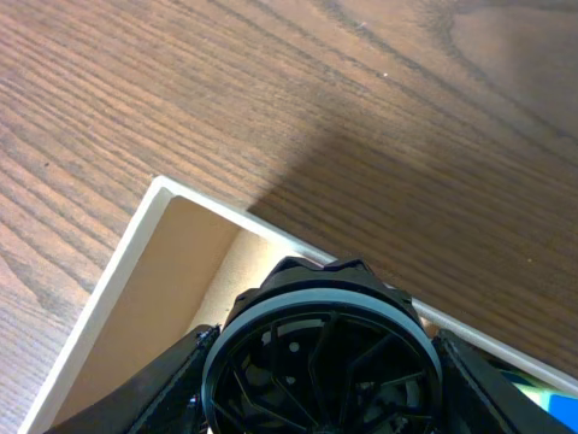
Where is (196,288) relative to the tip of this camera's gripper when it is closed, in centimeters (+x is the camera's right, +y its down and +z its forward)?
(-5.2, 0.0, 10.0)

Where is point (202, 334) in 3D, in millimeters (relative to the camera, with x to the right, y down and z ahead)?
(-19, 26, 88)

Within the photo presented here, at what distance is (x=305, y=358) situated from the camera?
8.0 centimetres

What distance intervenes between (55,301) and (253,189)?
0.418 ft

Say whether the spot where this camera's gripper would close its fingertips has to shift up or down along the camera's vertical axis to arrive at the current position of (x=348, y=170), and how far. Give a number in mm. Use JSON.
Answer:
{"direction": "up", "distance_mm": 60}

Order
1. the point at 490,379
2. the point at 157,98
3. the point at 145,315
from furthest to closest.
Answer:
1. the point at 157,98
2. the point at 145,315
3. the point at 490,379

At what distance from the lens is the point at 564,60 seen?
199 mm

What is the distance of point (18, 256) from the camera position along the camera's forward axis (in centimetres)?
23.4

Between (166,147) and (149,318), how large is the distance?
10.8 centimetres

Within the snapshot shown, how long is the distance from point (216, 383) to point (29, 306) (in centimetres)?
20.0

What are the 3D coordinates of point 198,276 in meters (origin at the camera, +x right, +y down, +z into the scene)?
(-0.042, 0.028, 0.187)

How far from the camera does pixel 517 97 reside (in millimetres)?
202

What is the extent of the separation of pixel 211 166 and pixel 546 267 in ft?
0.615

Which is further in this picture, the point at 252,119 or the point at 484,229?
the point at 252,119

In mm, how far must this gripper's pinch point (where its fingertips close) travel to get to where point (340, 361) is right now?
16

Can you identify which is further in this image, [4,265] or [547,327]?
[4,265]

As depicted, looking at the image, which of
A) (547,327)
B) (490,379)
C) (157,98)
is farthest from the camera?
(157,98)

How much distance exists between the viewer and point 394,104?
210 millimetres

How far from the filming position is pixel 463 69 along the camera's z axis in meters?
0.207

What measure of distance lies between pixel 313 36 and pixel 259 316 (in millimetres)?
187

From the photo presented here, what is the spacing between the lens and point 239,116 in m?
0.223

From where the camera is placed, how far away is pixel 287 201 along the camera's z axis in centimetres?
21.4

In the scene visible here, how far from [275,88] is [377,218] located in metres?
0.093

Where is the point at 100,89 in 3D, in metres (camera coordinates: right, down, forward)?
(-0.109, -0.074, 0.236)

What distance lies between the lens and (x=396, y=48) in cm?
21.3

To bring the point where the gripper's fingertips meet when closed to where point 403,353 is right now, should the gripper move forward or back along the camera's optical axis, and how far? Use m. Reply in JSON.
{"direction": "back", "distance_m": 0.017}

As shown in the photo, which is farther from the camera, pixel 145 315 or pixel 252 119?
pixel 252 119
